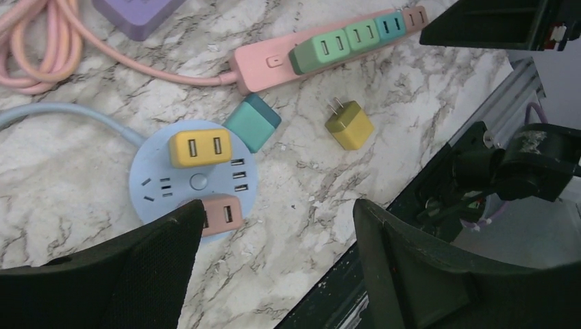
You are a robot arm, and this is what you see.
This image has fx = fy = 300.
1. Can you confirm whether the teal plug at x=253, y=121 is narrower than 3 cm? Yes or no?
No.
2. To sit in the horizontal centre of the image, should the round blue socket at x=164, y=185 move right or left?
right
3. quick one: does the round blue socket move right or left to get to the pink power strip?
right
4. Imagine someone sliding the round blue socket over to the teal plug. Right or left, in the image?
right
